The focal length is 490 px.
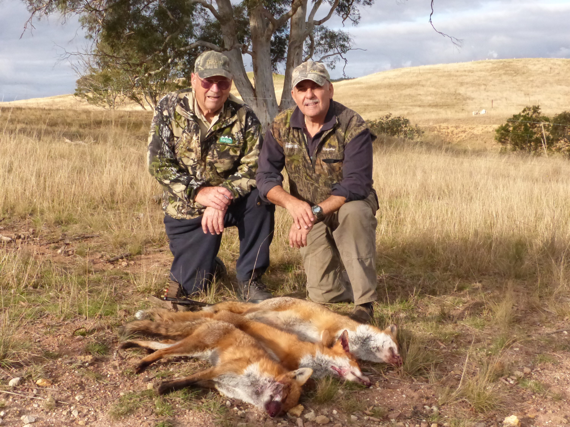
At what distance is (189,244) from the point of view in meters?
4.60

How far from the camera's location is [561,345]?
3.98 meters

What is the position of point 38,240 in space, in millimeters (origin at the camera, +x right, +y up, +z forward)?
(-2916, -321, 5754)

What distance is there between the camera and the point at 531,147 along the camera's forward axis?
1934 centimetres

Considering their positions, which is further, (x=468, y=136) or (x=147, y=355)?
(x=468, y=136)

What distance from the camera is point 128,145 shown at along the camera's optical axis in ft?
36.4

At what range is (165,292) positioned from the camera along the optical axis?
4594mm

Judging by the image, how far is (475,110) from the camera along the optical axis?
43969 mm

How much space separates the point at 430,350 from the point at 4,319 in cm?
330

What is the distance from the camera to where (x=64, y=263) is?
5.11m

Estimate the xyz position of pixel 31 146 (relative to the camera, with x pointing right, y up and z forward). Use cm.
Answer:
(-480, 126, 920)

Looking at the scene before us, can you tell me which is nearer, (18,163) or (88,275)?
(88,275)

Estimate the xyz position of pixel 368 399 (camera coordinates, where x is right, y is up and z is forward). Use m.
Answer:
(0.55, -1.23, 3.20)

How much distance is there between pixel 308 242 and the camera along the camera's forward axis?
4.75m

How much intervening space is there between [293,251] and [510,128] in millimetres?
18678

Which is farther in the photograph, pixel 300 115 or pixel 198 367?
pixel 300 115

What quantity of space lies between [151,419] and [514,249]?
15.6ft

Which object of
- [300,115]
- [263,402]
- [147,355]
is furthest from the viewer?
[300,115]

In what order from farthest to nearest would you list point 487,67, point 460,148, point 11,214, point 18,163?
point 487,67 > point 460,148 > point 18,163 > point 11,214

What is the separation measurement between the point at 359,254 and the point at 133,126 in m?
14.9

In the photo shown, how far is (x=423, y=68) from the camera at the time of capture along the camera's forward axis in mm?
70250

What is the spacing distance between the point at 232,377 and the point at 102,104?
36.7 meters

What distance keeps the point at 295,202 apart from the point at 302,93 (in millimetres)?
964
